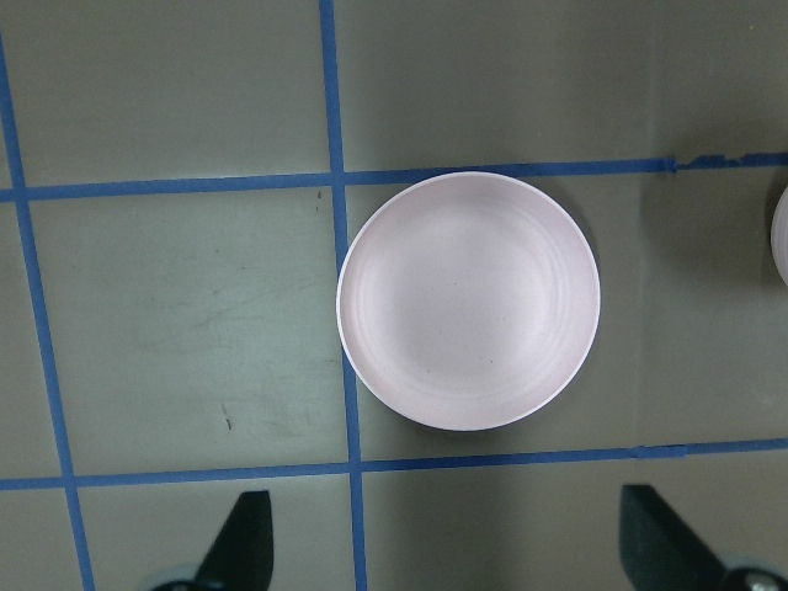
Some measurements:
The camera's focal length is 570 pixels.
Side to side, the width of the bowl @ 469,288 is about 8 in.
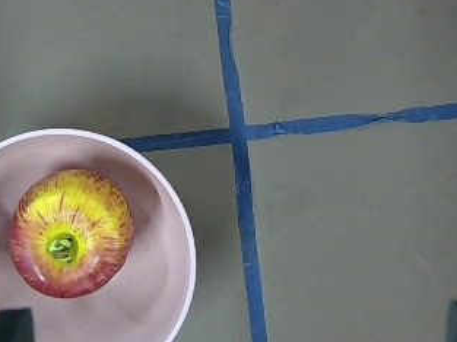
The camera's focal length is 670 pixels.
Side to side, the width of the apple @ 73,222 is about 3 in.
